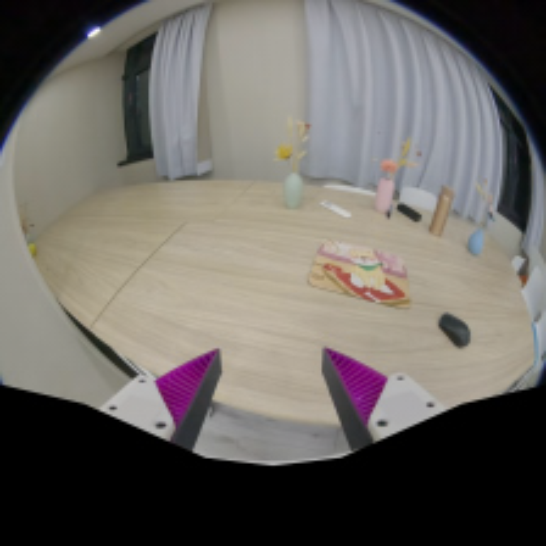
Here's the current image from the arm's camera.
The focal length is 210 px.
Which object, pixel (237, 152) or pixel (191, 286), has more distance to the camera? Pixel (237, 152) is more distant.
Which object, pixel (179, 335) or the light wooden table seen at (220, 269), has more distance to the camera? The light wooden table seen at (220, 269) is more distant.
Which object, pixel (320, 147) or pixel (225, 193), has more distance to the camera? Pixel (320, 147) is more distant.
